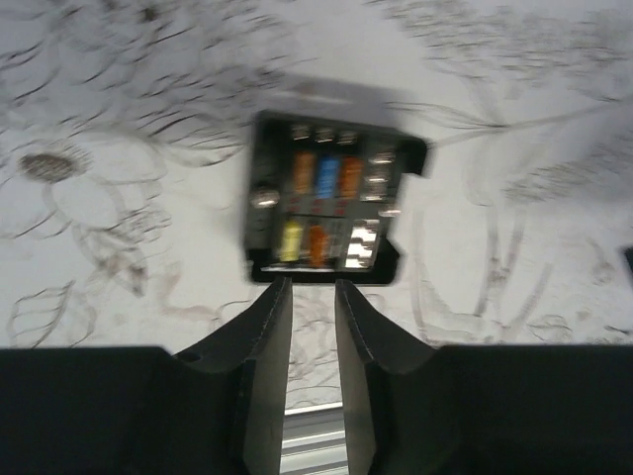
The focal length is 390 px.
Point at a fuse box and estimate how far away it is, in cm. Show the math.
Pixel: (326, 198)
Endpoints: (245, 193), (398, 211)
Apparent size = √((398 - 245)² + (211 - 193)²) = 154 px
Real size ≈ 8.3 cm
Depth = focal length × real size / apparent size = 390 × 8.3 / 154 = 21.0 cm
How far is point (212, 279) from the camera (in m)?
0.23
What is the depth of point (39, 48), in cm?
16.5
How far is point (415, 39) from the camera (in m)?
0.20
